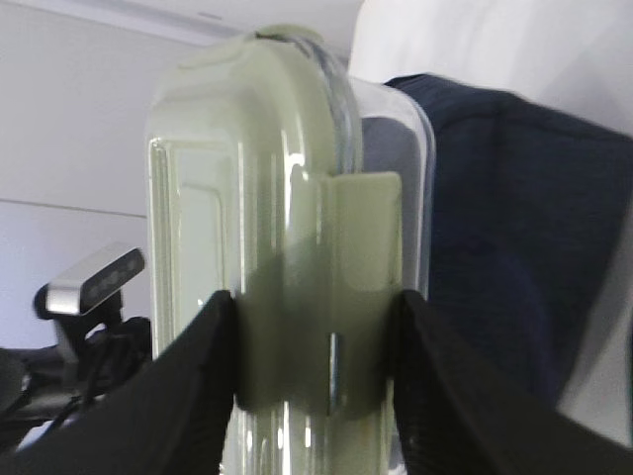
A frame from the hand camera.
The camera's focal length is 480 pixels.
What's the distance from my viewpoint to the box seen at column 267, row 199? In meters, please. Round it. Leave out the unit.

0.10

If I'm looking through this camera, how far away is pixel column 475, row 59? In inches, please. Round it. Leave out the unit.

19

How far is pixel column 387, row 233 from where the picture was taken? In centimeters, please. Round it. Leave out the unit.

10

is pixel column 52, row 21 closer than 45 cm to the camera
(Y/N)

N

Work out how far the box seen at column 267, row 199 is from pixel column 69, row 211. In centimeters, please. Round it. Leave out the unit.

114

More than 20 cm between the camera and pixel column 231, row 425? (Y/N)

N

